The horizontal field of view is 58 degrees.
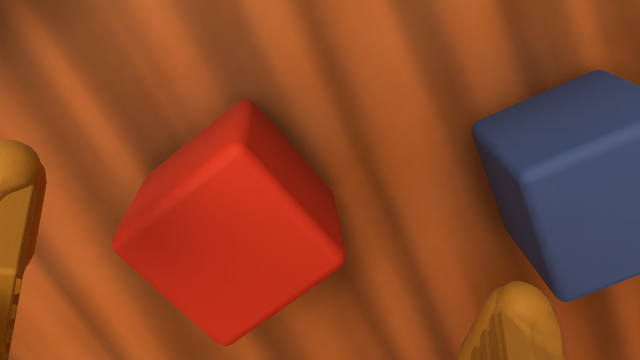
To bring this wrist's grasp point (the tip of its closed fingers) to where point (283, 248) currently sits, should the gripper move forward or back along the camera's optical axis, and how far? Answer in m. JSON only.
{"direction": "forward", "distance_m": 0.029}

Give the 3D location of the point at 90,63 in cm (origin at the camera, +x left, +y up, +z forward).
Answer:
(7.5, 3.8, 18.8)

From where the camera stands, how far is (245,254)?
0.163 m

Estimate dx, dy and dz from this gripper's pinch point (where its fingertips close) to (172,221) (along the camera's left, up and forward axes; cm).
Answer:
(2.9, 0.9, 2.4)

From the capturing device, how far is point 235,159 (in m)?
0.151

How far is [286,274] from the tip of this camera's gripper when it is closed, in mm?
33

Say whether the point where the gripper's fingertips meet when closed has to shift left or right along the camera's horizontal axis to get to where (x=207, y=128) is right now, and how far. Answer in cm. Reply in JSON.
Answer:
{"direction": "left", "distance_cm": 2.6}

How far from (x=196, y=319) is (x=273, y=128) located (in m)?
0.066

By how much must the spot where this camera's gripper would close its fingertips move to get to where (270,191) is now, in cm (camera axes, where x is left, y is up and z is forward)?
(0.2, 1.7, 2.2)

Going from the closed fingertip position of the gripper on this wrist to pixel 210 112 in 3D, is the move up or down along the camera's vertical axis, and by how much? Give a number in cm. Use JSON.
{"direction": "up", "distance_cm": 4.3}

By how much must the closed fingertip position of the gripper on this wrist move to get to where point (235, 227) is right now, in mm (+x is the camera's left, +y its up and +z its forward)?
(12, 7, 26)

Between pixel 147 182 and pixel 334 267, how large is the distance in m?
0.070

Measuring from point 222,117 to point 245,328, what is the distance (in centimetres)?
6.8

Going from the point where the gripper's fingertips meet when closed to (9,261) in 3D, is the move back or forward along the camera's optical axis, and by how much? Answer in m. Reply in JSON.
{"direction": "back", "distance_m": 0.045}

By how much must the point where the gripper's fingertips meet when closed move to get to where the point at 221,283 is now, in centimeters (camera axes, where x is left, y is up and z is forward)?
(1.7, -1.0, 3.2)

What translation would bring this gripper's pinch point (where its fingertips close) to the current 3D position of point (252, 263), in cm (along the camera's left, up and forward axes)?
(0.8, -0.4, 3.0)

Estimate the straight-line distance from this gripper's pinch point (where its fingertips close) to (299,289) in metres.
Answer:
0.037

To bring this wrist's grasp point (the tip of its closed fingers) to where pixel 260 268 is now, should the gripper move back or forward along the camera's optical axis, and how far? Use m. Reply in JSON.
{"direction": "forward", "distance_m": 0.031}

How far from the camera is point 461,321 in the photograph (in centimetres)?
23.9

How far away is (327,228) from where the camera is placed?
17.0 centimetres
